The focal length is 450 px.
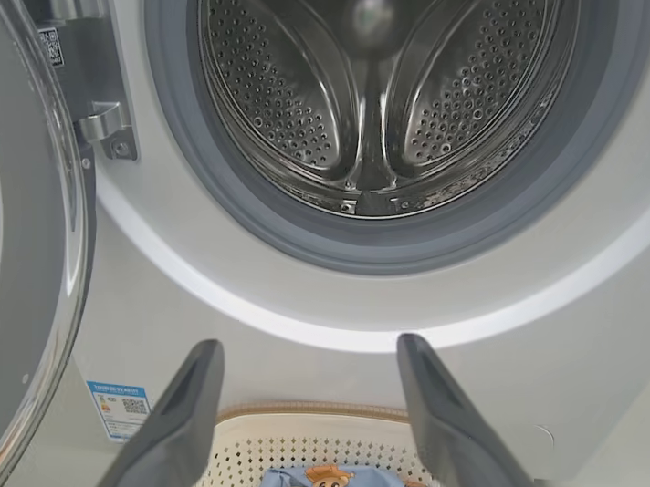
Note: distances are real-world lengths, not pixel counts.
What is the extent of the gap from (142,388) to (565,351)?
0.425 m

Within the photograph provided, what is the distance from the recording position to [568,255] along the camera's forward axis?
385mm

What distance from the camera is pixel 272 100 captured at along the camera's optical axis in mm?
649

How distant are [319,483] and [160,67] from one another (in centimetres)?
43.0

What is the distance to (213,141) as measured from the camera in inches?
13.61

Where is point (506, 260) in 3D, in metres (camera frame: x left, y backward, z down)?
(-0.155, -0.394, 0.015)

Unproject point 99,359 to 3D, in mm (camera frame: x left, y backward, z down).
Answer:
(233, -442, 120)

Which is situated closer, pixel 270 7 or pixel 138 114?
pixel 138 114

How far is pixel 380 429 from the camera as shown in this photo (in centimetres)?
45.6

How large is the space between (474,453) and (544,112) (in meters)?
0.342

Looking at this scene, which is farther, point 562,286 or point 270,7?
point 270,7

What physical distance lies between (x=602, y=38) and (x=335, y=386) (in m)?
0.351

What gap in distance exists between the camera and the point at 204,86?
331 millimetres

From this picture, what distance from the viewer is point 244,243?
1.284 ft

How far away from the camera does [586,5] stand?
306 mm

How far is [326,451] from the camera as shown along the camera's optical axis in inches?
18.72

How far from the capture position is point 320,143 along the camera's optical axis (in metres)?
0.682

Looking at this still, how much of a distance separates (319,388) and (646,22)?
1.255 feet

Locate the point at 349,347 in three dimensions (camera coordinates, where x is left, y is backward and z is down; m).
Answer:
(-0.023, -0.423, 0.099)

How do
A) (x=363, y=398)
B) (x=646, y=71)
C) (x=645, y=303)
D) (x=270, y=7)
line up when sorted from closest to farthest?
(x=646, y=71) → (x=645, y=303) → (x=363, y=398) → (x=270, y=7)

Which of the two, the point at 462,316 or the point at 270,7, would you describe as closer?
the point at 462,316

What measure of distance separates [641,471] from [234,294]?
1.923 ft

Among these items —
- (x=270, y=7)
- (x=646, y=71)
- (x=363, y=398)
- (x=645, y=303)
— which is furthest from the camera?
(x=270, y=7)
